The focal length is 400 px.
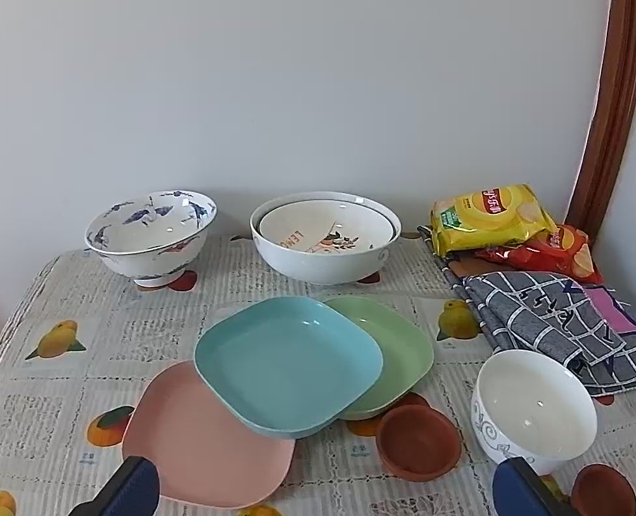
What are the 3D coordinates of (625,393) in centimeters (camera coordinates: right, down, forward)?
(37.7, 14.2, 36.4)

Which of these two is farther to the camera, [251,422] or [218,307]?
[218,307]

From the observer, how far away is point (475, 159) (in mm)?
643

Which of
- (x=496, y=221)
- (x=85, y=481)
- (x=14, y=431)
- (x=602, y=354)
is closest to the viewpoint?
(x=85, y=481)

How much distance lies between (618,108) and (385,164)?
0.473 meters

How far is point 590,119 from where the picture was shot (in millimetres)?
614

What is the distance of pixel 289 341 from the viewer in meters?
0.367

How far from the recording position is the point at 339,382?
32.5cm

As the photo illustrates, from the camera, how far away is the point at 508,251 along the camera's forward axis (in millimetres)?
555

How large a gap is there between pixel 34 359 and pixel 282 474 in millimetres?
336

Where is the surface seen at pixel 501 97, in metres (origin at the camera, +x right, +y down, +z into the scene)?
(0.300, -0.287, 0.593)

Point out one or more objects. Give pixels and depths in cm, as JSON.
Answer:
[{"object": "pink plate", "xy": [203, 446], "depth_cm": 30.1}, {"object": "green plate", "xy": [392, 343], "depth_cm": 41.0}, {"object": "plain white bowl", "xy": [532, 408], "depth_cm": 33.1}, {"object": "blue plate", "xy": [287, 364], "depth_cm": 34.7}, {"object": "blue-patterned bowl", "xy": [151, 236], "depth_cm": 56.4}]

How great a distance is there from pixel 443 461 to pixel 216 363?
20.9cm

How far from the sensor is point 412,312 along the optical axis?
468 millimetres

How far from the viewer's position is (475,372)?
395mm

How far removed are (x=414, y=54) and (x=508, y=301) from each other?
0.393 m

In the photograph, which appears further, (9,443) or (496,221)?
(496,221)

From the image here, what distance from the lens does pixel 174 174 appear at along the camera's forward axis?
1.913 feet
